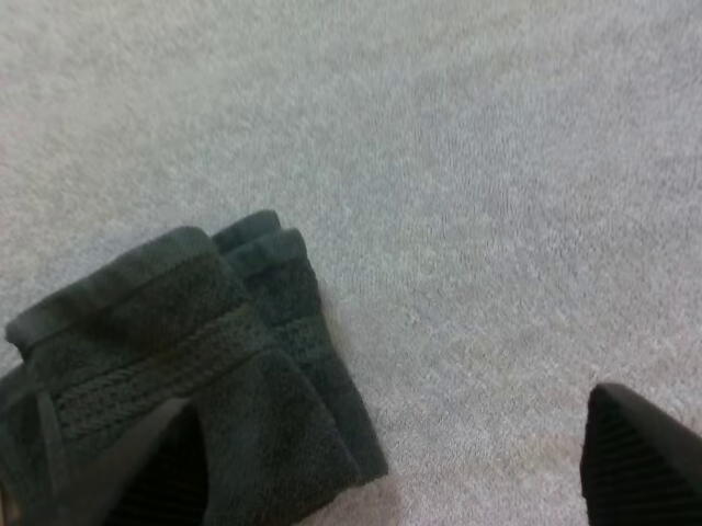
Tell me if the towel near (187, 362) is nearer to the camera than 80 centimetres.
yes
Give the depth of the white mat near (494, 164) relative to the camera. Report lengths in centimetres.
38.6 centimetres
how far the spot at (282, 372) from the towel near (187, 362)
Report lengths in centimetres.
4.6 centimetres
